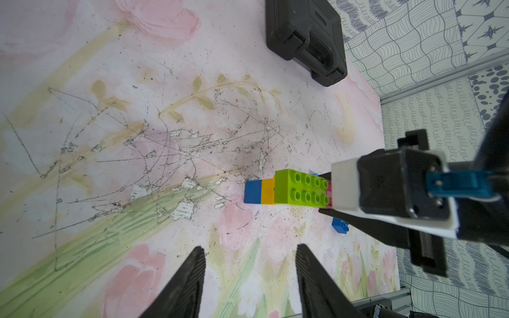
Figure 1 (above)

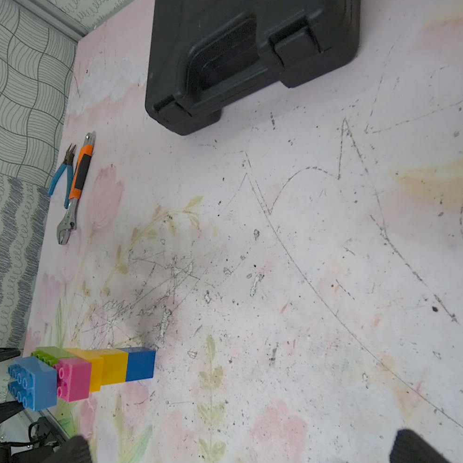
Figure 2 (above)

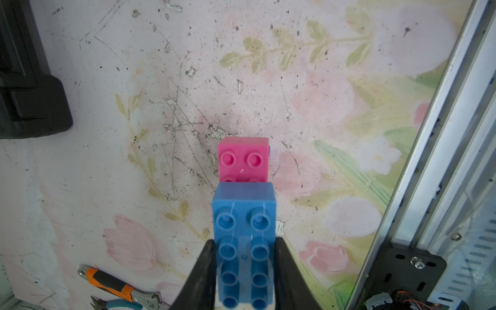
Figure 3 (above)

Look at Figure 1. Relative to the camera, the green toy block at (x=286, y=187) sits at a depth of 17.2 cm.
